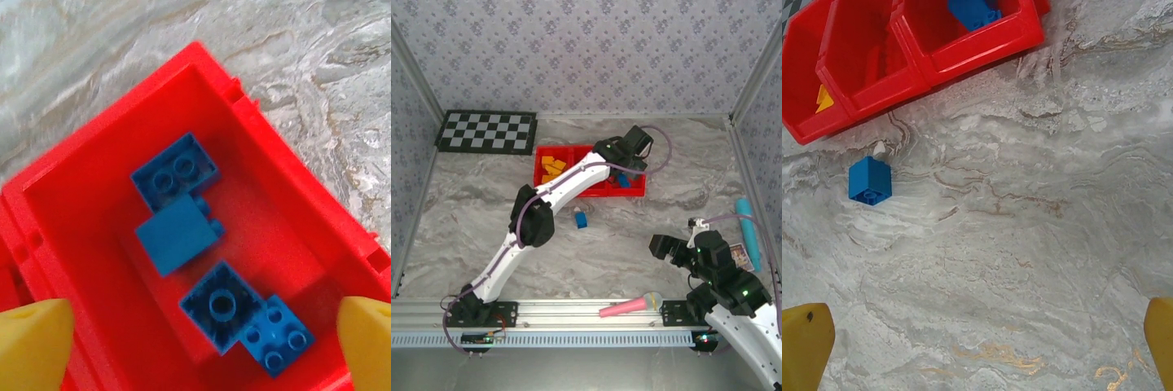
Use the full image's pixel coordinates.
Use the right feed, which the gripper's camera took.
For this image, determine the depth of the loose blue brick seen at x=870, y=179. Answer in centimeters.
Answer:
Close to 32.8 centimeters.
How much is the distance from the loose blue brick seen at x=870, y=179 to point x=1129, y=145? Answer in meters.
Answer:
Straight line: 0.243 meters.
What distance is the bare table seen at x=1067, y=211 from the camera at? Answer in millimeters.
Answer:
The bare table seen at x=1067, y=211 sits about 231 millimeters away.
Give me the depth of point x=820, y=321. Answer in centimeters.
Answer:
The camera is 9.0 centimeters from point x=820, y=321.
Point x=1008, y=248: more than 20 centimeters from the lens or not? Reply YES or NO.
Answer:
YES
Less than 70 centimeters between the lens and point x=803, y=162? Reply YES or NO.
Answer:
YES
